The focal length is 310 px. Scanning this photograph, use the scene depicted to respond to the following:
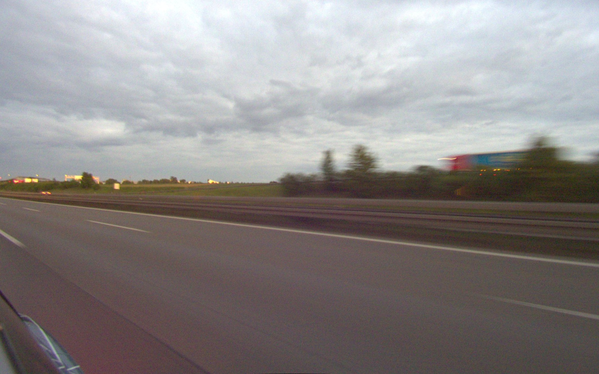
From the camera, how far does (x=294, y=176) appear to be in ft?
169

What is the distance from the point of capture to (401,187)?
43672 millimetres

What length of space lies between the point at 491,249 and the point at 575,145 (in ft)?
145

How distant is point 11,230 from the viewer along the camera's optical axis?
40.8ft

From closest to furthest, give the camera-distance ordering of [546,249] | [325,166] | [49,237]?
[546,249]
[49,237]
[325,166]

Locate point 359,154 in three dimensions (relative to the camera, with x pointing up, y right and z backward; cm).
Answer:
(416, 877, -4250)

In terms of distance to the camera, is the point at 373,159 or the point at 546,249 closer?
the point at 546,249

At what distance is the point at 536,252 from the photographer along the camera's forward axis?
24.0ft

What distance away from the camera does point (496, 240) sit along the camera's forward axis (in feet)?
29.0

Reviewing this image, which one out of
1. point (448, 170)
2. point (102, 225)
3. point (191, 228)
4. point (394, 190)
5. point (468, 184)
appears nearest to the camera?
point (191, 228)

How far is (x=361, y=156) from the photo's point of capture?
42.0 m

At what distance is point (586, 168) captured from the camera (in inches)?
1077

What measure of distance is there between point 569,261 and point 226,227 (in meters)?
10.7

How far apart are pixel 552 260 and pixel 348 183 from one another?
36439mm

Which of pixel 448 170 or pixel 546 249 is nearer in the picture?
pixel 546 249

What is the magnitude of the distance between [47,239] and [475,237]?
1302 cm

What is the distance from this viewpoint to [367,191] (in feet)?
132

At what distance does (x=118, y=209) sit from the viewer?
25.9 meters

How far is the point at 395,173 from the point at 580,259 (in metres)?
35.5

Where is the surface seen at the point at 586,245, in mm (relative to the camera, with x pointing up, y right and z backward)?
(-1551, 7860, -8400)

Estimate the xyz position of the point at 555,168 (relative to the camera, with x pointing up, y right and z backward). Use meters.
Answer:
(1.60, 23.86, -28.51)

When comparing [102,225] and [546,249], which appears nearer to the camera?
[546,249]

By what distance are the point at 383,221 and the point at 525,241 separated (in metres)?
3.91
